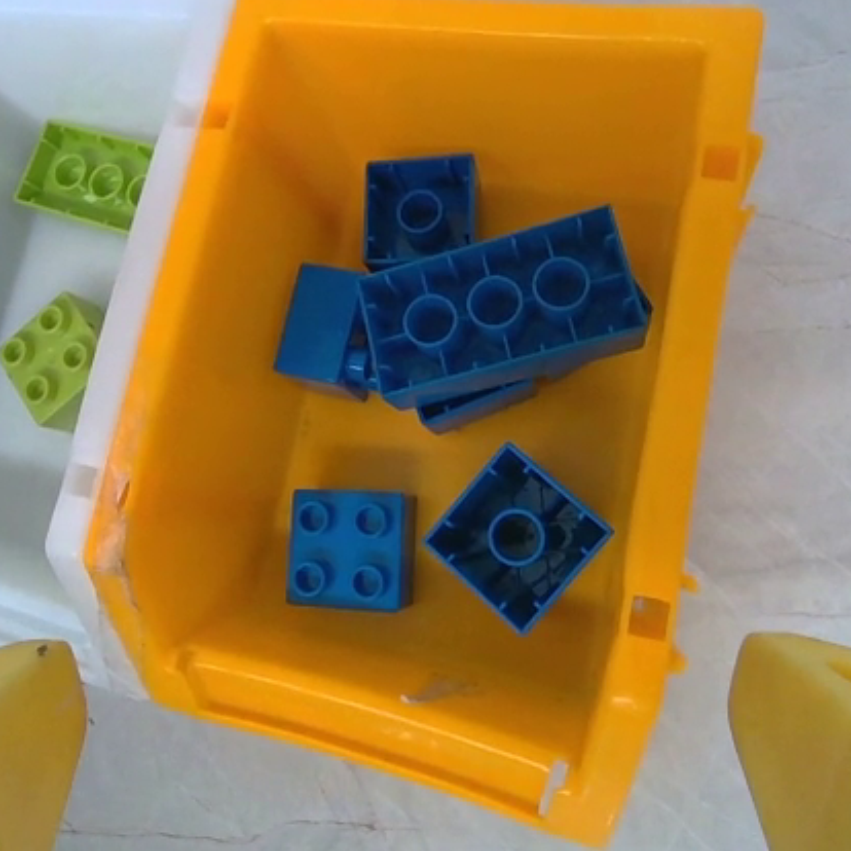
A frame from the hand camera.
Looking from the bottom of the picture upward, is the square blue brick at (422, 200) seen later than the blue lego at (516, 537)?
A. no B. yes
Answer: B
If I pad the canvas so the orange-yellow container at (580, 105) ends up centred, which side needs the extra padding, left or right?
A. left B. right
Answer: B
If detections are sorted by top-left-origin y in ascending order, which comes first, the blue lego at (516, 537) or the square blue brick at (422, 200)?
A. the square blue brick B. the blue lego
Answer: A
